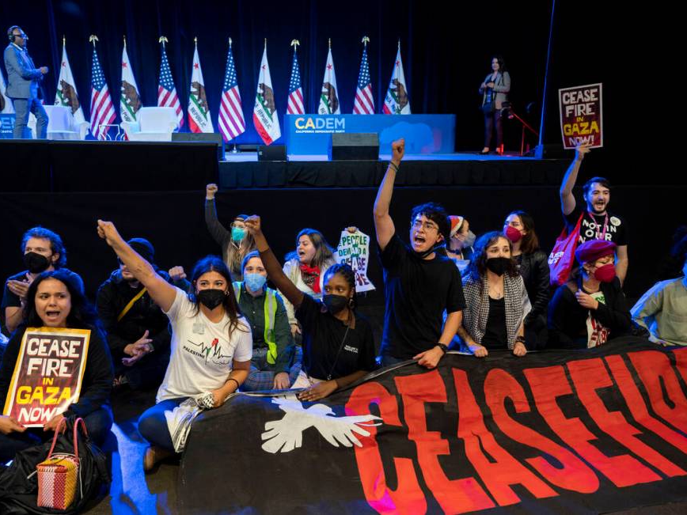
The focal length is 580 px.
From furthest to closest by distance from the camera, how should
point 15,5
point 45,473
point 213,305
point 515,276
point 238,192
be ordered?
point 15,5
point 238,192
point 515,276
point 213,305
point 45,473

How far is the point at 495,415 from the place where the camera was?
139 inches

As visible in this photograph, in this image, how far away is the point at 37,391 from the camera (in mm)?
3082

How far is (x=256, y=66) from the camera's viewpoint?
42.3ft

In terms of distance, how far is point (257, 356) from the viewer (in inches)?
162

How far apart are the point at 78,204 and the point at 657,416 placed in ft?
18.1

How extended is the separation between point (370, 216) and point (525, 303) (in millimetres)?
3237

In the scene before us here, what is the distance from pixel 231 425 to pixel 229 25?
11483 mm

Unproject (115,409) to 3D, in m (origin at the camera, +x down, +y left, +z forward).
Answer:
(1.10, 1.64, 4.12)

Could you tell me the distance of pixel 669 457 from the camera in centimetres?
328

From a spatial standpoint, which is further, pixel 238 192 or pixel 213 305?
pixel 238 192

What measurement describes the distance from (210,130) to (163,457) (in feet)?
32.5

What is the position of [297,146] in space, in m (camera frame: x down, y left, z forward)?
(-1.93, 0.79, 10.01)

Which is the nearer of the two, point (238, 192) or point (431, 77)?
point (238, 192)

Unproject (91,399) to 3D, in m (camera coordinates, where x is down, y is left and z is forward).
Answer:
(0.78, 1.38, 3.12)

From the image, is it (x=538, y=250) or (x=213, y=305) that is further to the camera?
(x=538, y=250)

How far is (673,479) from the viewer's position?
309cm

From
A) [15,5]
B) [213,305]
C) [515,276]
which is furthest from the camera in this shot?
[15,5]

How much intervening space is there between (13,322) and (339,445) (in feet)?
7.91

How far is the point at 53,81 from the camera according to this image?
12.1 metres

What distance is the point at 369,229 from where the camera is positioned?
708cm

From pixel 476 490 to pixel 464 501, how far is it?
113 millimetres

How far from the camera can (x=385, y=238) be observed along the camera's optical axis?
11.6 ft
